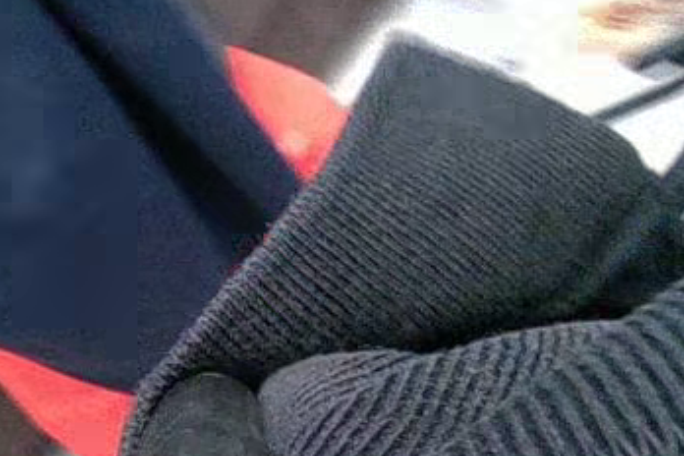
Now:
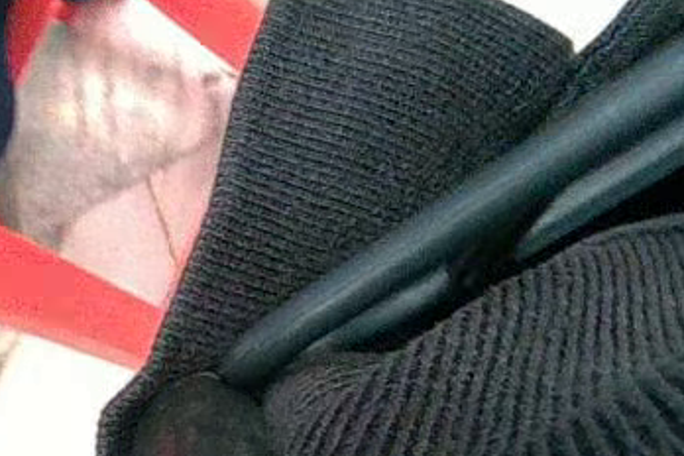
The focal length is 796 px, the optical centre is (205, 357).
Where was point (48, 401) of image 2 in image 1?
out of view
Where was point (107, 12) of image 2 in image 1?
hidden
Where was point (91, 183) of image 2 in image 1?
hidden
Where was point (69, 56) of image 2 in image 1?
hidden
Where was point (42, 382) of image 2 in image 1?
out of view
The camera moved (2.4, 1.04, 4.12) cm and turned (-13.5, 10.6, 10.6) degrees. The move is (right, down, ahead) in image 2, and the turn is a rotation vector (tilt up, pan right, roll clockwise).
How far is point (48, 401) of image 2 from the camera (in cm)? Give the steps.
In image 1: out of view, so can't triangulate
Estimated depth ~ 79.5 cm
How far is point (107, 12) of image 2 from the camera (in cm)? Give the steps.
In image 1: hidden, so can't triangulate
Estimated depth ~ 78.6 cm
